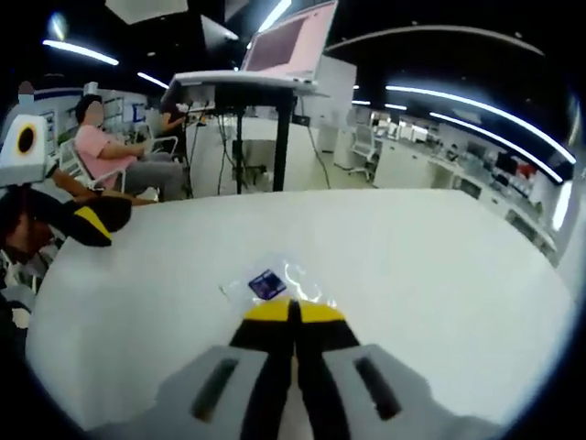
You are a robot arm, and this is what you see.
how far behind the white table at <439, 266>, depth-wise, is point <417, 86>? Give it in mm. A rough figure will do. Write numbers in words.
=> Two thousand eight hundred seventy millimetres.
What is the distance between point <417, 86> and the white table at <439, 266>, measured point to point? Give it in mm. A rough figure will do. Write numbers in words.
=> Five thousand ninety-nine millimetres.
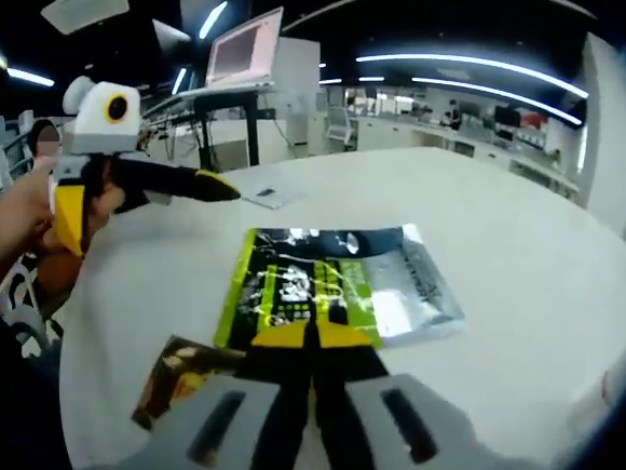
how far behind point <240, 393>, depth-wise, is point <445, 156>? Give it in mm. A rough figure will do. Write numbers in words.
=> Six hundred thirty-seven millimetres.
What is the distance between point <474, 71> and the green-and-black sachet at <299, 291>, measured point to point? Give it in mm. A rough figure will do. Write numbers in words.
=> Five thousand three hundred fifty-six millimetres.
